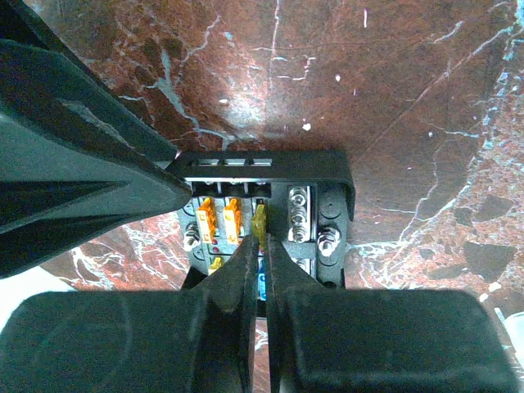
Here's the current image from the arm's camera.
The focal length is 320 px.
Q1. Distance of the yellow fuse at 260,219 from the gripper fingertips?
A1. 1.3 centimetres

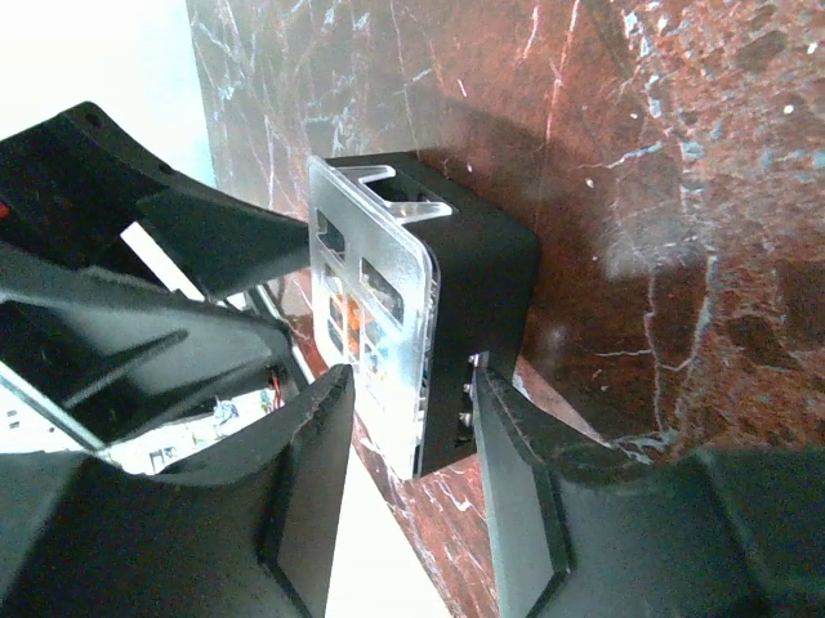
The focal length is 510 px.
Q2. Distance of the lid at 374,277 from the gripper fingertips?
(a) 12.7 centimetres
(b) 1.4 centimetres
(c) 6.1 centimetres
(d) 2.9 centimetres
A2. d

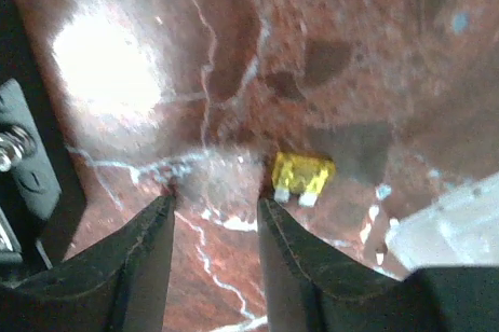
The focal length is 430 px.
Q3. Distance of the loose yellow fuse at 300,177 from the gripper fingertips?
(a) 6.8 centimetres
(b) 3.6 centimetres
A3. b

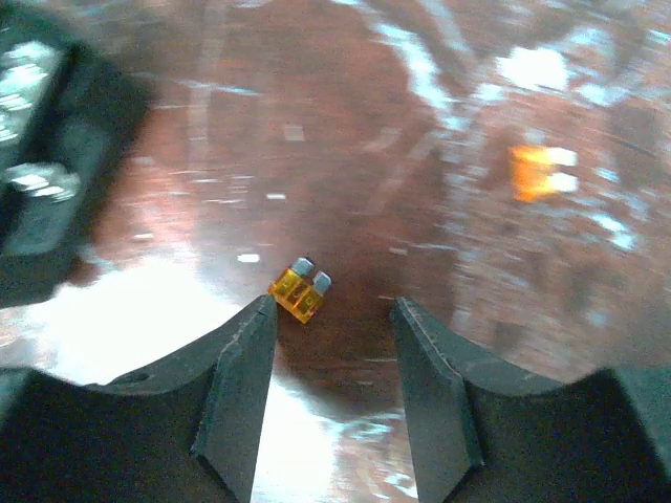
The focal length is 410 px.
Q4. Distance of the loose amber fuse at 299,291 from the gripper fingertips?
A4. 1.0 centimetres

